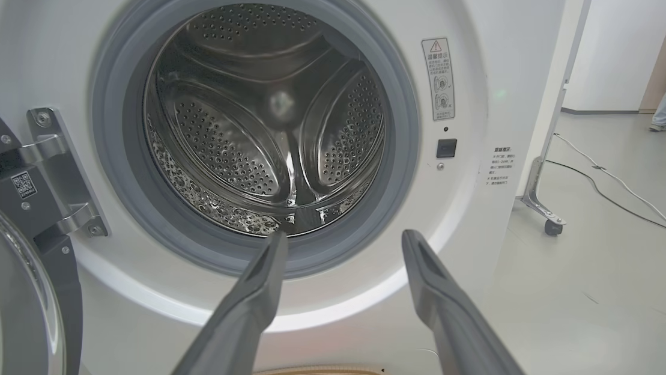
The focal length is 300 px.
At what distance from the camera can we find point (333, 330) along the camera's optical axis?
1.211 ft

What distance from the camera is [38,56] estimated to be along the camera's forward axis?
222 mm

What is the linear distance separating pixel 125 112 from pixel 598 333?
0.881 m

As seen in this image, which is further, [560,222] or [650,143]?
[650,143]

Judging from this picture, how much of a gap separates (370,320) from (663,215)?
1306 mm

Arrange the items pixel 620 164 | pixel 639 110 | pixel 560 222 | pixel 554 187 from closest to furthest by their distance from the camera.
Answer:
1. pixel 560 222
2. pixel 554 187
3. pixel 620 164
4. pixel 639 110

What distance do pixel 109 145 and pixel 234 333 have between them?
26.8 centimetres

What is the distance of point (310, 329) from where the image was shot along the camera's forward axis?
0.362 metres

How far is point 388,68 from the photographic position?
0.256m

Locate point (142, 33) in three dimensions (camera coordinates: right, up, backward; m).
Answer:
(-0.148, 0.118, -0.223)

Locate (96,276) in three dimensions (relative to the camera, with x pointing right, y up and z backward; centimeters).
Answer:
(-23.9, -9.0, -29.2)

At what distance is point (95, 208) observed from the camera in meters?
0.276

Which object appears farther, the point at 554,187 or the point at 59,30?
the point at 554,187

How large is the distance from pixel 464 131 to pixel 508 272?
2.071ft

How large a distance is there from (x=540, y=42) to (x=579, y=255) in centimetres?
82.1

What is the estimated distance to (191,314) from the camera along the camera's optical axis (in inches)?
13.30

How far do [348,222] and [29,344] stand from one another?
0.280 metres

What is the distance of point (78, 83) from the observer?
0.234 m

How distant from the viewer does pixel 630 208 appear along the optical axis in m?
1.024

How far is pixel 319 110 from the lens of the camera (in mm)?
565

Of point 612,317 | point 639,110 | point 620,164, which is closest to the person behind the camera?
point 612,317

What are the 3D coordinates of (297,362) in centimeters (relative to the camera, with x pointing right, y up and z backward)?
(-4.7, -23.2, -38.6)

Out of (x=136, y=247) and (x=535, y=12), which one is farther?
(x=136, y=247)
